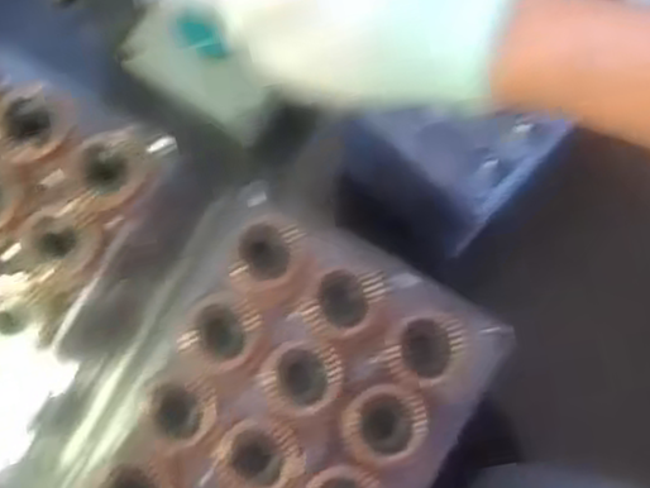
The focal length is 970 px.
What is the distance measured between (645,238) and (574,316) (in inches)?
5.08

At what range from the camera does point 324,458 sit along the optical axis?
1.601 feet

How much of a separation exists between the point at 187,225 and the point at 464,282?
0.600m

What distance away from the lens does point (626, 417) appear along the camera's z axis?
1.039 m

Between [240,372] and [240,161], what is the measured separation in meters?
0.135

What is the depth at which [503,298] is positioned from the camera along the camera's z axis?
1109 mm

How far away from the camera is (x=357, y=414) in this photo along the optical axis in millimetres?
492

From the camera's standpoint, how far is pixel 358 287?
0.500 m

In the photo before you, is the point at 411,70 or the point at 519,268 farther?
the point at 519,268

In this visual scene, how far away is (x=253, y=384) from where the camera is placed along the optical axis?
0.498 metres

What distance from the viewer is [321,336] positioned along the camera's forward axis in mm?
495

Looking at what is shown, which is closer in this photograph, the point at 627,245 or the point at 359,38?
the point at 359,38

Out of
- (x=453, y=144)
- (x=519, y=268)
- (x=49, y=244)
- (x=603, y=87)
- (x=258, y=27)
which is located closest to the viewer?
(x=603, y=87)

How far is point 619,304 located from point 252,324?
24.61 inches

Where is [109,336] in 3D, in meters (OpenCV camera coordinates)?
(-0.123, 0.053, 0.561)

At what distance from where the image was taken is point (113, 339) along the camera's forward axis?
1.842 feet

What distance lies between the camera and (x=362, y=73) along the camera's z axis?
0.390 metres

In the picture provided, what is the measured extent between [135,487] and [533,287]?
682 mm

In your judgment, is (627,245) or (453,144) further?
(627,245)

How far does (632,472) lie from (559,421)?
9.2 centimetres

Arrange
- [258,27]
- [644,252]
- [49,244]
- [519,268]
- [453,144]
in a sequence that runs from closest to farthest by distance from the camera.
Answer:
[258,27], [49,244], [453,144], [644,252], [519,268]

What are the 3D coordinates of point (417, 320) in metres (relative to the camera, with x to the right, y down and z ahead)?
(0.047, 0.038, 0.499)

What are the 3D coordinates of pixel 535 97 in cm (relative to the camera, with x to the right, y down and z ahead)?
(8.1, -5.7, 37.3)
